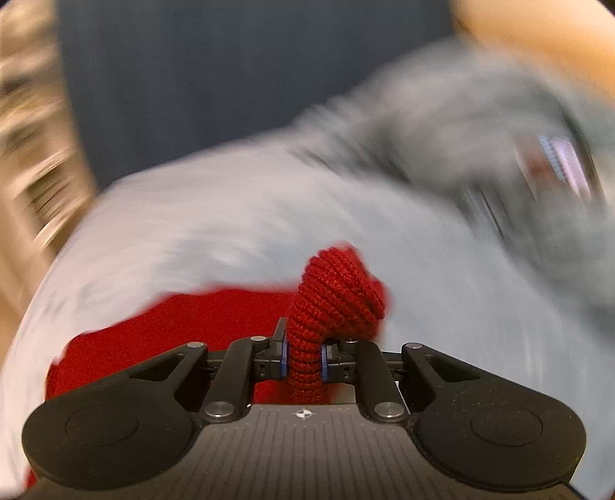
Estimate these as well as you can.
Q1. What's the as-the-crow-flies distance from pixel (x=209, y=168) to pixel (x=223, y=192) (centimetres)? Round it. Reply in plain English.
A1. About 30 cm.

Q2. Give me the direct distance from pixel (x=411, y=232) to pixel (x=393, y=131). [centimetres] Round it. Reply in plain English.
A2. About 24 cm.

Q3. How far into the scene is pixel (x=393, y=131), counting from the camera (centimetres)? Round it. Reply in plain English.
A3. The depth is 59 cm.

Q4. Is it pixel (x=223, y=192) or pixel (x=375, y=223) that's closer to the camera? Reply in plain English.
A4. Pixel (x=375, y=223), I think.

